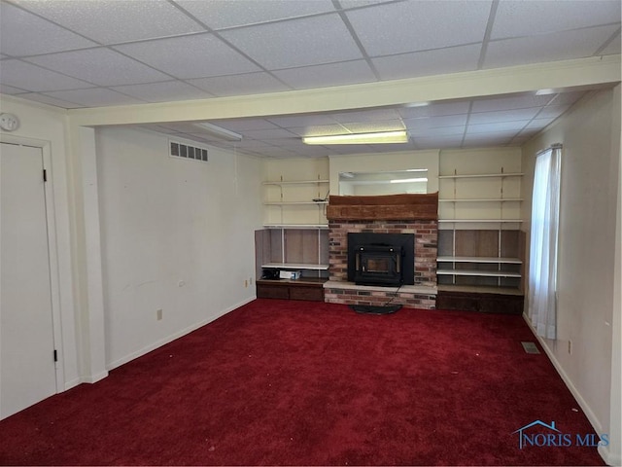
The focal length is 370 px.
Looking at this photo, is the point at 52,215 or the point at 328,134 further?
the point at 328,134

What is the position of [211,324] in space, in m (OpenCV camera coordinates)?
(-1.34, 1.22, 5.02)

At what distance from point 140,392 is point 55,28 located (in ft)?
8.98

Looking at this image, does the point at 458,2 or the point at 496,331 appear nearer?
the point at 458,2

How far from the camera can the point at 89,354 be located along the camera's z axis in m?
3.37

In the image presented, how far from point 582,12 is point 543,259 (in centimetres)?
256

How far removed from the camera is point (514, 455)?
2322 millimetres

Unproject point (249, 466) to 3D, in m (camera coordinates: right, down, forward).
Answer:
(-0.37, 1.41, 2.26)

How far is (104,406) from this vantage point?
2.97 m

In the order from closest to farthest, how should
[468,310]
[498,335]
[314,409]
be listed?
[314,409] < [498,335] < [468,310]

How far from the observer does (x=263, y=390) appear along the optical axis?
3.18 m

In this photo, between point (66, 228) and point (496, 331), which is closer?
point (66, 228)

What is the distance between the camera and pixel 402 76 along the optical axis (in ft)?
7.98

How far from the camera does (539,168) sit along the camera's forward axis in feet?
12.8

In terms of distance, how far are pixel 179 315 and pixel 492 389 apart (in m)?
3.46

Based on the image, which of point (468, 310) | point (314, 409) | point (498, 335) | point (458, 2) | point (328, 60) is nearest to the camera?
point (458, 2)

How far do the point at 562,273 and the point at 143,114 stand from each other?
390 centimetres

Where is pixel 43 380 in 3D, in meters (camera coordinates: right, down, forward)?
(-2.20, 1.21, 3.07)

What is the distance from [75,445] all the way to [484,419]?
9.31 feet

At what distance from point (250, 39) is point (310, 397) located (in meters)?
2.62

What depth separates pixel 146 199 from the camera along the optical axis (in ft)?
13.3

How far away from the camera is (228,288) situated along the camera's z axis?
5.59 metres

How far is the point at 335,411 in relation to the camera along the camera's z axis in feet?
9.37
